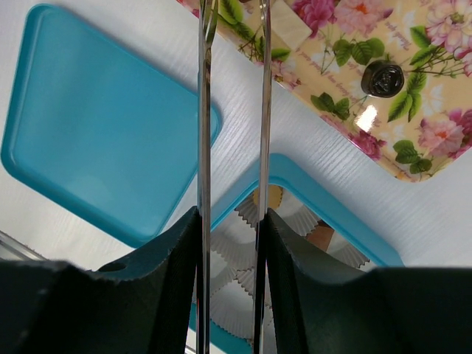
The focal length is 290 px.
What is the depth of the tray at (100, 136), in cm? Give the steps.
True span ≈ 18.8 cm
Edges: (15, 79), (189, 182)
Span in the image = √((189 - 15)² + (182 - 79)²) = 202 px
Depth = focal length × true span / span in the image = 290 × 18.8 / 202 = 27.0 cm
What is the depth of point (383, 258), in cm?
23.6
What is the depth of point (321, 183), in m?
0.266
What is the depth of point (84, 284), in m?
0.038
